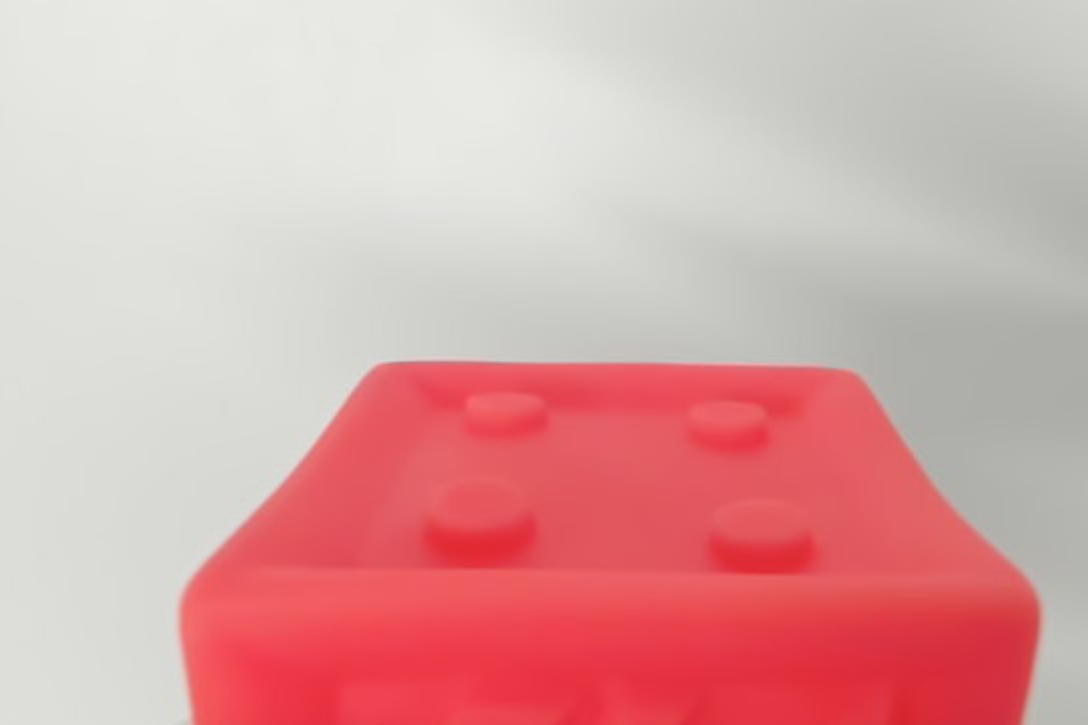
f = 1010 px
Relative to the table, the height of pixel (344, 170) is 0.000 metres.
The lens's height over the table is 0.240 metres.
